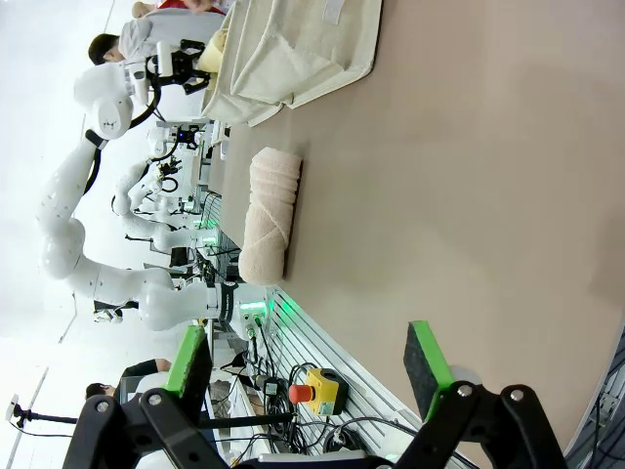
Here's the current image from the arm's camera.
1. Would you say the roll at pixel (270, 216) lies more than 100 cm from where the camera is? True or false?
False
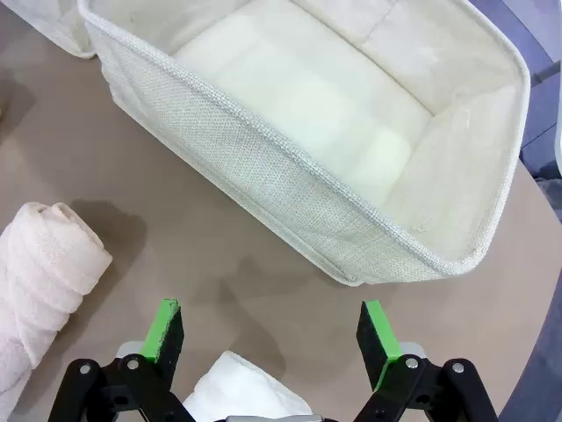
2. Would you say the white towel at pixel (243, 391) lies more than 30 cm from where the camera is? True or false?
False
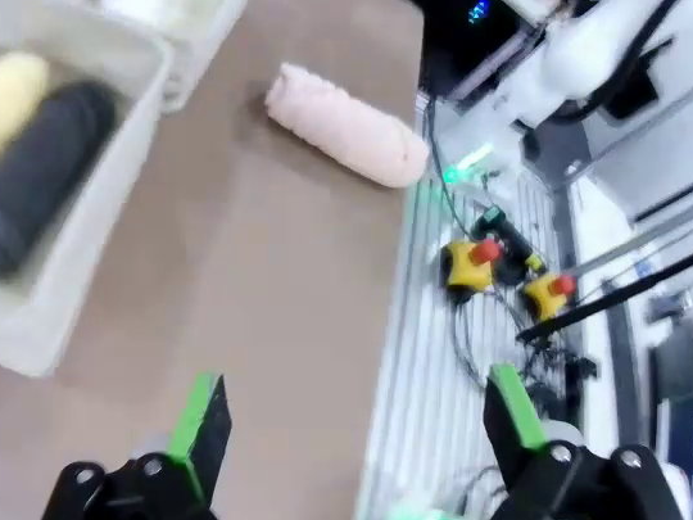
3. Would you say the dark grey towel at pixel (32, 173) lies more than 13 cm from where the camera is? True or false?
True
